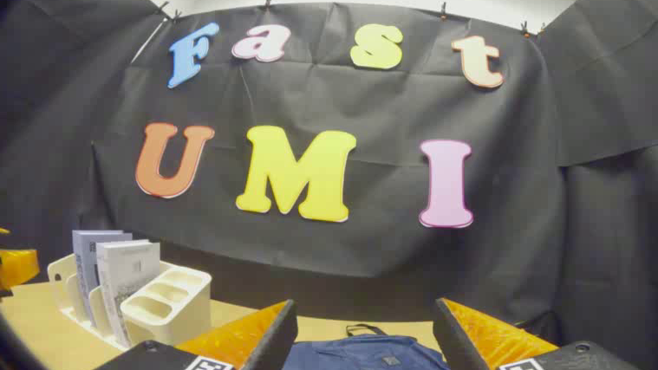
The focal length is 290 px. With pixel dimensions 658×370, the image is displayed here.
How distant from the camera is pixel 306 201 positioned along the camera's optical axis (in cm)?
86.1

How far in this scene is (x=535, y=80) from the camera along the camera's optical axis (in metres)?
0.884

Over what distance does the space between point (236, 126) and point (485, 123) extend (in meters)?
0.863

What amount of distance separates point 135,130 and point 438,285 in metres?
1.292

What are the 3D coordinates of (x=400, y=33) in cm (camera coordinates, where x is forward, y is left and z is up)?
(99.7, -26.9, 71.5)

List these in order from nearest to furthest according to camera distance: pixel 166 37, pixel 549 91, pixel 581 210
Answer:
pixel 581 210 → pixel 549 91 → pixel 166 37

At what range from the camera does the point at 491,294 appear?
763mm

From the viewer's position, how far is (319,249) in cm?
82.1

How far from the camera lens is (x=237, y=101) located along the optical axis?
0.965m

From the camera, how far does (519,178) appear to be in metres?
0.833

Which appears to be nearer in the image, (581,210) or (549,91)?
(581,210)

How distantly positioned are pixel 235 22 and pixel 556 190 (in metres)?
1.567

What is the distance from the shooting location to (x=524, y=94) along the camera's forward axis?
87.4 cm

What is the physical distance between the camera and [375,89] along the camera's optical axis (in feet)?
3.086

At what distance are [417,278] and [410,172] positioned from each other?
37.3 cm

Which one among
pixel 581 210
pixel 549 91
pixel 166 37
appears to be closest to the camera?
pixel 581 210

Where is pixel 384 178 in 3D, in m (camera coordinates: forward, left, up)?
(0.862, -0.170, 0.023)

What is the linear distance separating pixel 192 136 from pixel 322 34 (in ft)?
2.217

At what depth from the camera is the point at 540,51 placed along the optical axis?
2.895ft

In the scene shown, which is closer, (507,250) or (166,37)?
(507,250)

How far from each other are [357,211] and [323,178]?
15.3 cm

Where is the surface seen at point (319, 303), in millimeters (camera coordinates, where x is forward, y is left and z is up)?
(780, 36, -396)

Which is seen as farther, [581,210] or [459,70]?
[459,70]
